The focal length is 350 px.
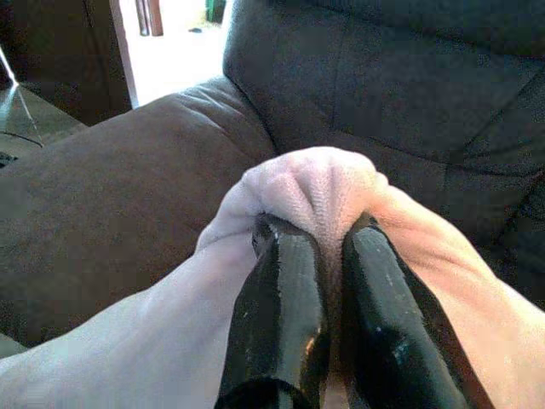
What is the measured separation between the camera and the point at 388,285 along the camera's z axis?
6.2 centimetres

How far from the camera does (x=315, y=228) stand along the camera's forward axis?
0.080 m

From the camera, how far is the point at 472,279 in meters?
0.105

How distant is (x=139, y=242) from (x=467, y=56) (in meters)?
0.569

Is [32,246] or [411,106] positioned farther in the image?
[411,106]

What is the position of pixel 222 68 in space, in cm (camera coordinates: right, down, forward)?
(-10.8, -28.3, 75.7)

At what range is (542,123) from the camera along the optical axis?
53.4 centimetres

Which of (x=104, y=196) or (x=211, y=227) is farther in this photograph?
(x=104, y=196)

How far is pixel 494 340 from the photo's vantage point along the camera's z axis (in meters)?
0.094

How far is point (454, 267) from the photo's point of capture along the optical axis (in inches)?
4.21

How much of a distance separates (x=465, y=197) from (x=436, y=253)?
1.895 feet

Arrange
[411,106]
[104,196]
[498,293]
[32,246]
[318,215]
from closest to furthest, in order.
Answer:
[318,215] → [498,293] → [32,246] → [104,196] → [411,106]

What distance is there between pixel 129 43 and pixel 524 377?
1.290m

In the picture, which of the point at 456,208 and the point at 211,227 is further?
the point at 456,208

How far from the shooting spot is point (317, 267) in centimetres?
6.6

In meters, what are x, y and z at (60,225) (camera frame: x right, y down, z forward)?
(-0.260, 0.034, 0.422)

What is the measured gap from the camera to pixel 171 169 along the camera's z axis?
1.749 ft

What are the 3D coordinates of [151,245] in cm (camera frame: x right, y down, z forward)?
(-16.5, 6.6, 47.2)

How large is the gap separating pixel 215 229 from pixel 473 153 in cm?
59.1

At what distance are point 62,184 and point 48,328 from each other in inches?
7.10

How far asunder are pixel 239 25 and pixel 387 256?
0.711m

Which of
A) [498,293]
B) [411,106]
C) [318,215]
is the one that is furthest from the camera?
[411,106]

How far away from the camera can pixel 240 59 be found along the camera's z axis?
69.2 centimetres
